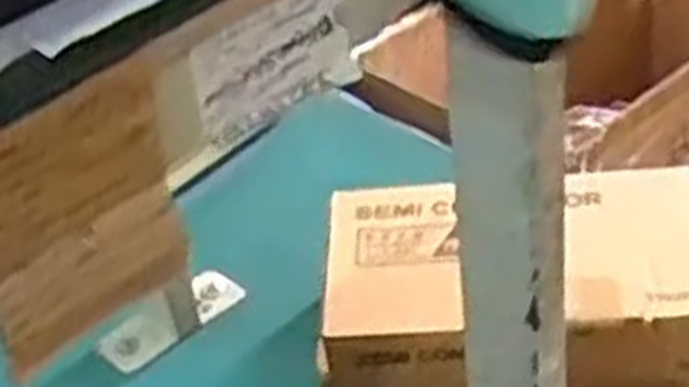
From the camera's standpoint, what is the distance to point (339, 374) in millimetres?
854

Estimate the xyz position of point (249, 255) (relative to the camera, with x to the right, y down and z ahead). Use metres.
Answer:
(-0.077, 0.051, 1.038)

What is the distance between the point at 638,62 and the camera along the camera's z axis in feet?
6.760

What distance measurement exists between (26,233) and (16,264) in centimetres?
1.2

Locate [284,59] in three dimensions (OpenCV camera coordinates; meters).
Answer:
(-0.024, -0.054, 0.512)

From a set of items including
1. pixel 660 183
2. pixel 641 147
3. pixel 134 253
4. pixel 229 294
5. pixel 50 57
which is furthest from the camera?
pixel 641 147

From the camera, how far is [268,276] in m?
1.038

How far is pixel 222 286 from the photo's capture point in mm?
1027

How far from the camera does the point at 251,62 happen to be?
50.2cm

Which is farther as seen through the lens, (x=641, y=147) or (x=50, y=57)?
(x=641, y=147)

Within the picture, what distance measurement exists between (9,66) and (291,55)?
0.121 metres

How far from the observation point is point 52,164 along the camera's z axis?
45.0 centimetres

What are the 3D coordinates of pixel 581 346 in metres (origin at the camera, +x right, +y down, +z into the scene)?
(0.152, 0.098, 0.810)

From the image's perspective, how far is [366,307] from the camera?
2.712 feet

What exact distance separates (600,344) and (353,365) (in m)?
0.162

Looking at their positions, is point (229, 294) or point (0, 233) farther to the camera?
point (229, 294)

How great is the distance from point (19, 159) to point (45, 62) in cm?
3.5

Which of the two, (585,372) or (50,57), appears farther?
(585,372)

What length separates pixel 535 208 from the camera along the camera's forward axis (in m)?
0.593

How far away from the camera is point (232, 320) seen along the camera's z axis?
3.366 ft

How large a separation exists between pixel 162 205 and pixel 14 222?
62 millimetres

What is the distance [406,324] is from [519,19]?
503 millimetres

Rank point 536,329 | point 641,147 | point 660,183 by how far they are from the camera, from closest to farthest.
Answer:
point 536,329 < point 660,183 < point 641,147
